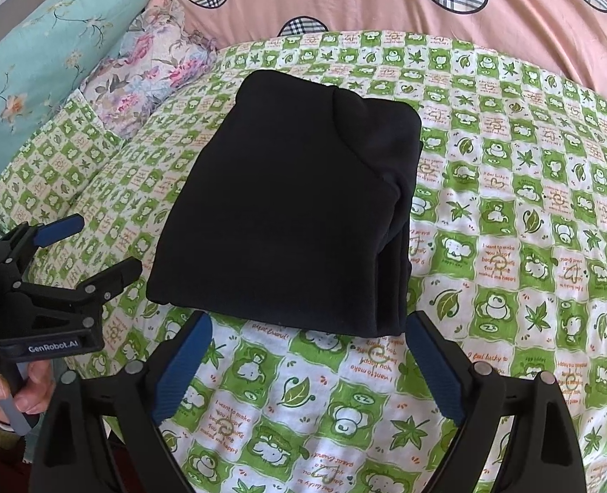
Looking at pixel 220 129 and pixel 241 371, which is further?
pixel 220 129

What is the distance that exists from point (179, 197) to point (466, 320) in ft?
0.880

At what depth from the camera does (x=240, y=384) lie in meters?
0.172

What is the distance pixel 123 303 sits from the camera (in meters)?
0.234

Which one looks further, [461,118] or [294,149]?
[461,118]

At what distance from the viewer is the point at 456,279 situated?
17.7 cm

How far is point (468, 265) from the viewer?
0.181 metres

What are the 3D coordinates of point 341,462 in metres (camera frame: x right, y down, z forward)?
(0.025, 0.145, 0.130)

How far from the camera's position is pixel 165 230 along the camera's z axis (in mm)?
216

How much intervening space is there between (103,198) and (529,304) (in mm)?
587

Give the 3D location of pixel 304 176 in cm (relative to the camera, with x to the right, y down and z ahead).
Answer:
(0.0, -5.2, 18.9)

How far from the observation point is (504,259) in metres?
0.170

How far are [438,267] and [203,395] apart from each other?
0.691 ft

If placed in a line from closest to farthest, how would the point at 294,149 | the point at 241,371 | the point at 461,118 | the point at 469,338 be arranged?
the point at 469,338 < the point at 241,371 < the point at 294,149 < the point at 461,118

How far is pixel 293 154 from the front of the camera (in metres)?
0.207

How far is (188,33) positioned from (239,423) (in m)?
0.787

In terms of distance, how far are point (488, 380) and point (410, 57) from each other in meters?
0.453

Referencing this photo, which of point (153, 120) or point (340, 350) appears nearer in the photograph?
point (340, 350)

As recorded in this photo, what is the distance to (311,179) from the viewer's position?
18.5cm

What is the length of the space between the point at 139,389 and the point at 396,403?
0.502 ft

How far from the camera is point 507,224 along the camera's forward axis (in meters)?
0.185

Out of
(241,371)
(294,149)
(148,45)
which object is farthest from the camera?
(148,45)

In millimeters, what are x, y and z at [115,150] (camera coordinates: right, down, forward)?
(-441, -222, 468)
